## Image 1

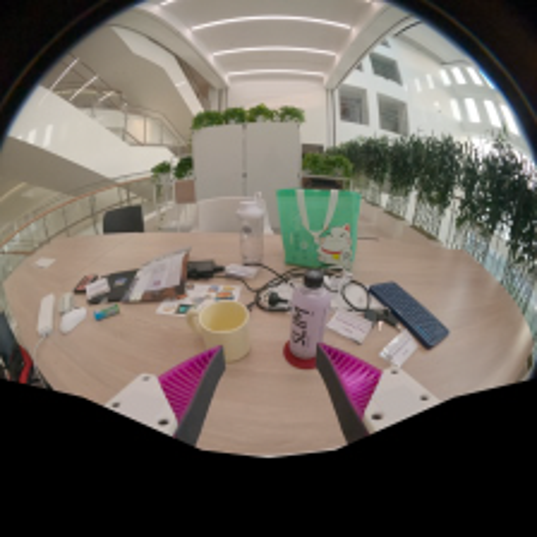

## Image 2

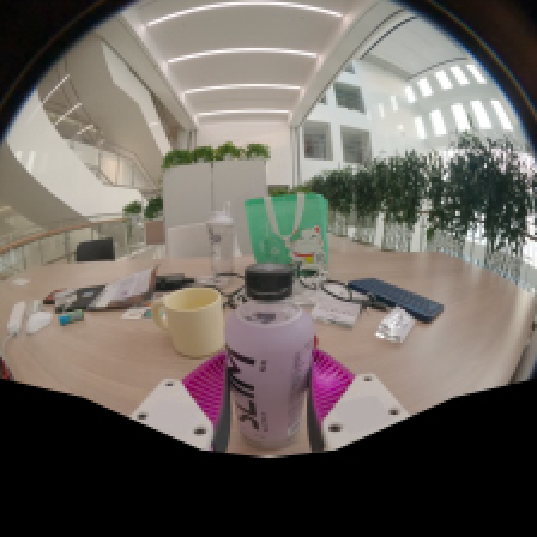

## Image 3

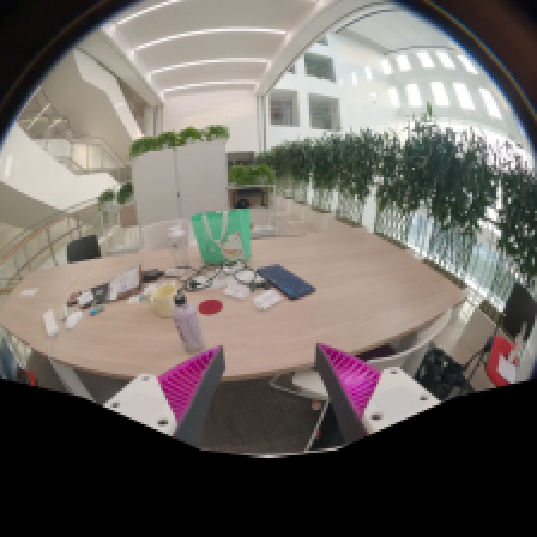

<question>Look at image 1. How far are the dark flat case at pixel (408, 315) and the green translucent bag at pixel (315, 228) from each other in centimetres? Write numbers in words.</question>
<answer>Thirty-eight centimetres.</answer>
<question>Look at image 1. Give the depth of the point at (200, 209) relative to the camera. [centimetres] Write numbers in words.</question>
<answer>One hundred twelve centimetres.</answer>
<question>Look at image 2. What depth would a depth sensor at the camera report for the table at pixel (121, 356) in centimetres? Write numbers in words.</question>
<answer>Twenty-six centimetres.</answer>
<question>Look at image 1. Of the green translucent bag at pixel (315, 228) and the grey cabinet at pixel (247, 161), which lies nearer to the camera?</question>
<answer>The green translucent bag.</answer>
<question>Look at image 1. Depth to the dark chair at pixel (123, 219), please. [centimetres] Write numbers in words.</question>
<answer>One hundred forty-seven centimetres.</answer>
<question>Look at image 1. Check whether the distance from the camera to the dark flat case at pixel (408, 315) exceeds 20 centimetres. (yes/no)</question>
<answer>Yes.</answer>
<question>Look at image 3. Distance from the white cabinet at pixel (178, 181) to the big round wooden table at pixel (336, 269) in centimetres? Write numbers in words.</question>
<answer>Two hundred seventy-one centimetres.</answer>
